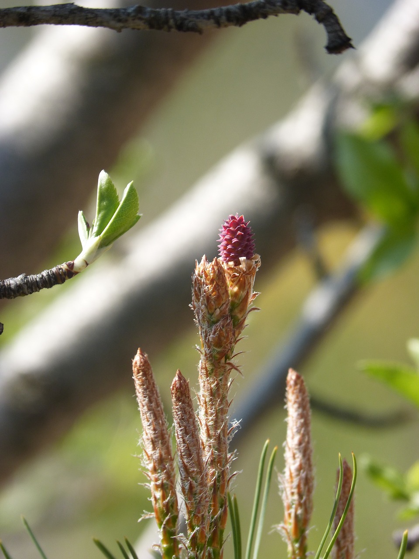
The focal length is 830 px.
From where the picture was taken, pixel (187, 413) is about 156 mm away.
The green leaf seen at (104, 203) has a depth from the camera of 146 mm.
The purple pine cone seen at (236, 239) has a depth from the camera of 145 mm.
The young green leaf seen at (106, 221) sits 146 mm from the camera.
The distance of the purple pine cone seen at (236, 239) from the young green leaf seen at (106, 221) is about 23 mm.
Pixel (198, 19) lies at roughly 143 mm from the camera.
